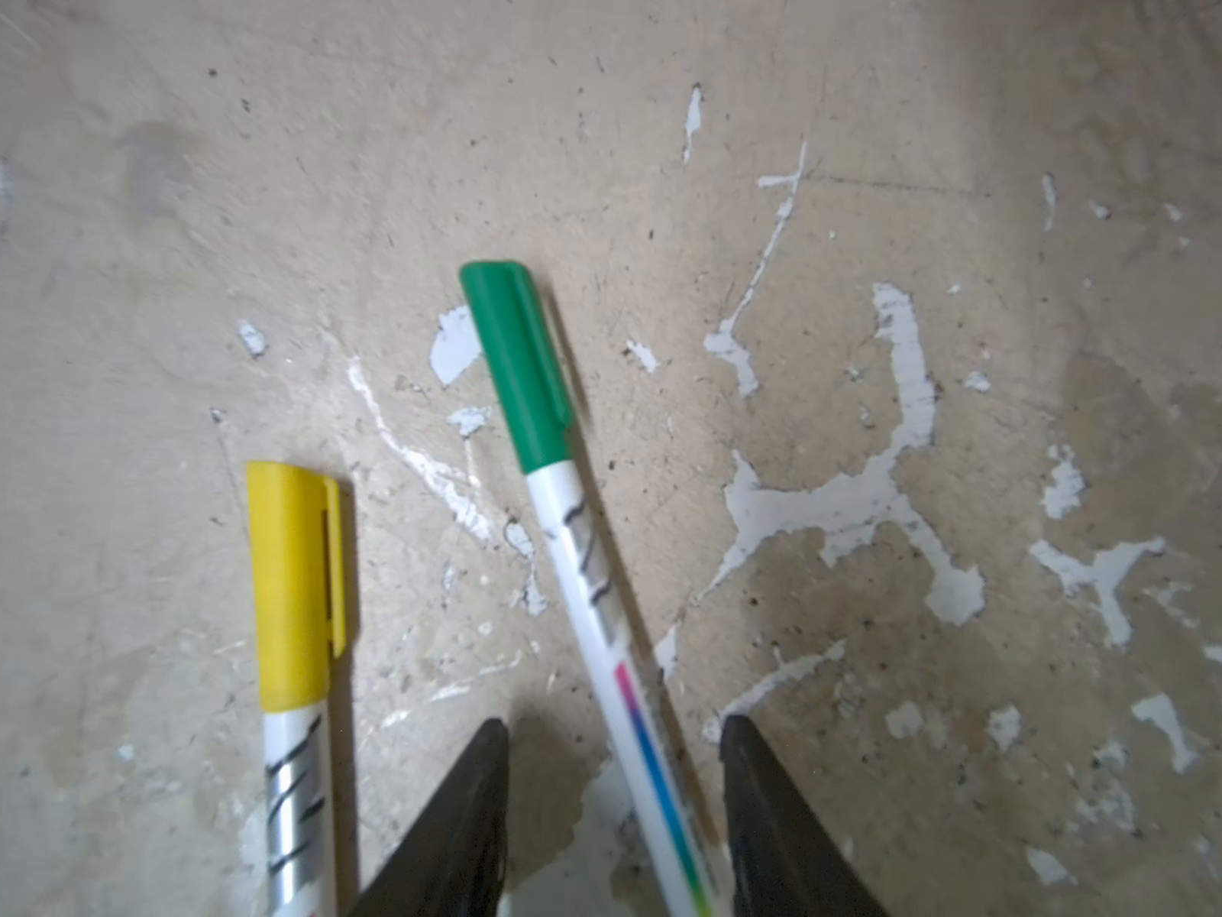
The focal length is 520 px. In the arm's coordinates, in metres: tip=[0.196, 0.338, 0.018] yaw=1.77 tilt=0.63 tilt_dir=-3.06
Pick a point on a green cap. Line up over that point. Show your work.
Green cap: at (499, 288)
Spot straight below the gripper: (604, 742)
Offset right in the picture ≈ -0.021 m
Offset up in the picture ≈ 0.081 m
Picture right, in the arm's axes = (cos(yaw), sin(yaw)) = (cos(1.77), sin(1.77)) = (-0.198, 0.980)
Picture up, in the arm's axes = (-sin(yaw), cos(yaw)) = (-0.980, -0.198)
Move = offset right · picture right + offset up · picture up = -0.021 · (-0.198, 0.980) + 0.081 · (-0.980, -0.198) = (-0.075, -0.037) m
Goal = tip + move = (0.196, 0.338) + (-0.075, -0.037) = (0.121, 0.301) m
Distance to move = √((-0.075)² + (-0.037)²) = 0.084 m
Lined up before moving (within 0.02 m)? 0.084 ≥ 0.02, so no
